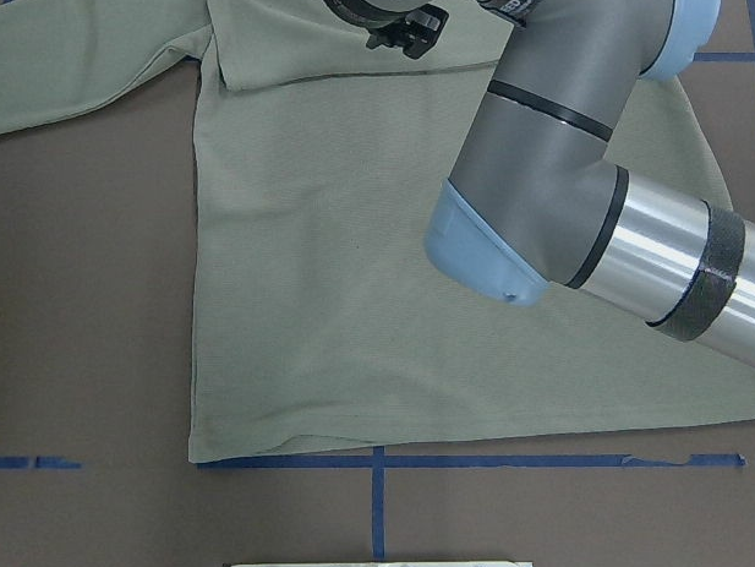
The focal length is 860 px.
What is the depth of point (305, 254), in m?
0.820
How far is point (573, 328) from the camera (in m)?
0.795
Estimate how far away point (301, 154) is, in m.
0.856
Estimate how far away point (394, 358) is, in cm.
78.4
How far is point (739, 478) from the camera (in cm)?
75.7
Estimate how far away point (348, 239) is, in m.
0.828
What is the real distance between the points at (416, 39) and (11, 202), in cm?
45.6
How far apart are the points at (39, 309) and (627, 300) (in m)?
0.569
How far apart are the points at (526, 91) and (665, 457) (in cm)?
45.6
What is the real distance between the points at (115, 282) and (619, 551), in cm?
51.5
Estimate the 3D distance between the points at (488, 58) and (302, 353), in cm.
35.5
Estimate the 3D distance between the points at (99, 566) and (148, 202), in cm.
32.4
